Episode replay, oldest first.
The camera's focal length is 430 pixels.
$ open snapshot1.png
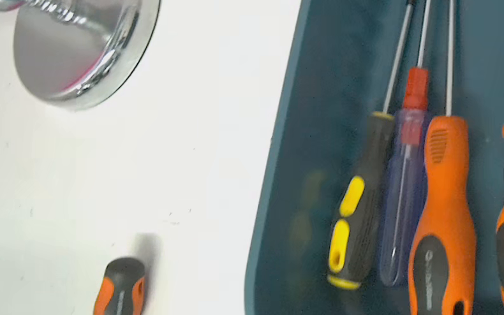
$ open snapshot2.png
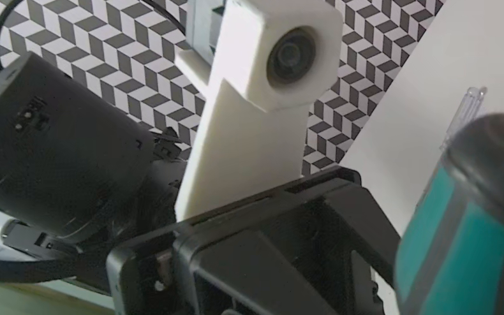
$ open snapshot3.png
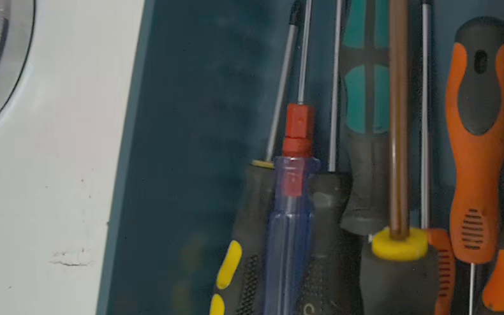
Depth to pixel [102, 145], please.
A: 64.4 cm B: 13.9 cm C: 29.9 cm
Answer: C
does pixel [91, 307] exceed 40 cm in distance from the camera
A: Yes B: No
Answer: B
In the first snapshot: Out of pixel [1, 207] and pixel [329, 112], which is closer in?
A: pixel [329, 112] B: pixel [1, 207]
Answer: A
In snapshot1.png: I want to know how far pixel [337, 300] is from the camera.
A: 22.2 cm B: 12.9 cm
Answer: A
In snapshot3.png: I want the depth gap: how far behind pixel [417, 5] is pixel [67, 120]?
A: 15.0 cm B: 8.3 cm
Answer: A
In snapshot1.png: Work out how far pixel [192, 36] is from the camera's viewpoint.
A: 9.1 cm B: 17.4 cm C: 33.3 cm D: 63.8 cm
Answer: C
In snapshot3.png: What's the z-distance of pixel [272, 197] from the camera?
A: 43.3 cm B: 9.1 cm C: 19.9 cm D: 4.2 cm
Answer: C
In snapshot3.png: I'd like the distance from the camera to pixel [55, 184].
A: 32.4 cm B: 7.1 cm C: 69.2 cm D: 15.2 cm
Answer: A
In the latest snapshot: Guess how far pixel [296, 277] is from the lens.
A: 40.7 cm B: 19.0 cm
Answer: B
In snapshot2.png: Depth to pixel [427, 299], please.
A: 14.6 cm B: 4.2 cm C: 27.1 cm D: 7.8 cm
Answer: D
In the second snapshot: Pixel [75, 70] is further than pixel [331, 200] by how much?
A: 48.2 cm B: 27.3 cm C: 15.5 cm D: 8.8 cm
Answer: A
